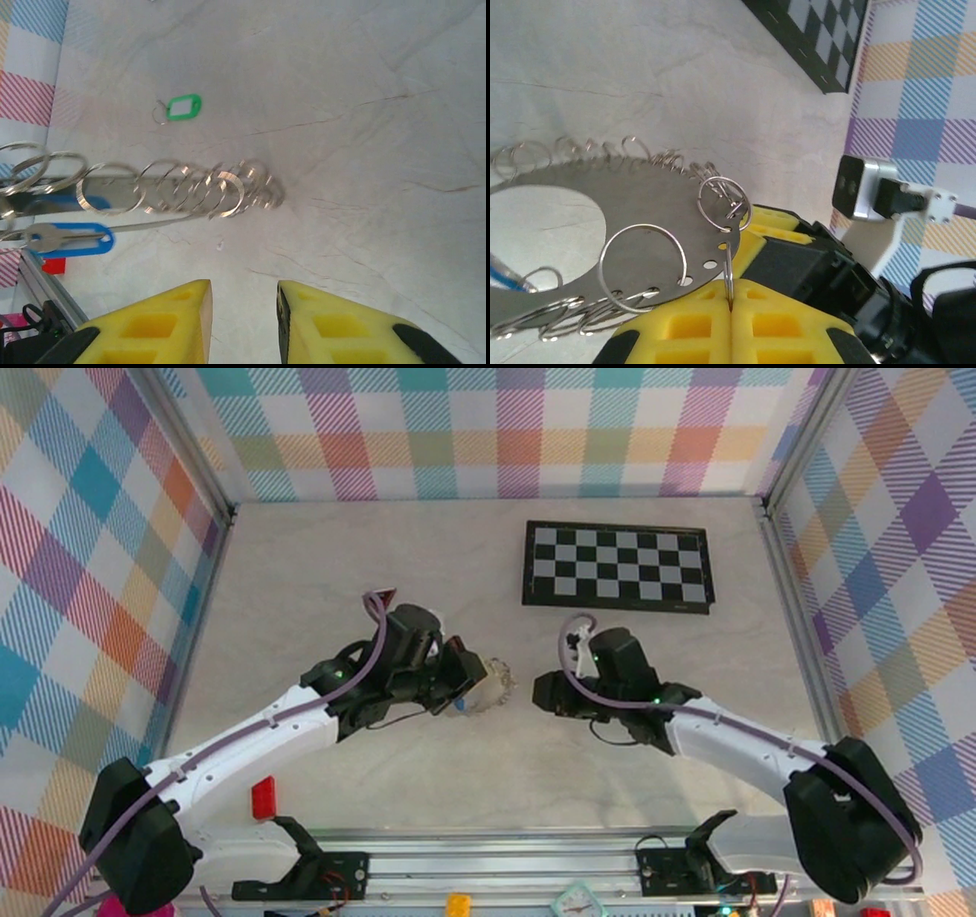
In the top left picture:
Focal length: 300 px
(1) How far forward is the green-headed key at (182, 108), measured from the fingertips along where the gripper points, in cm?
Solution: 21.4 centimeters
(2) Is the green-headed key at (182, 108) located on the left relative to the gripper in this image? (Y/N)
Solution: Y
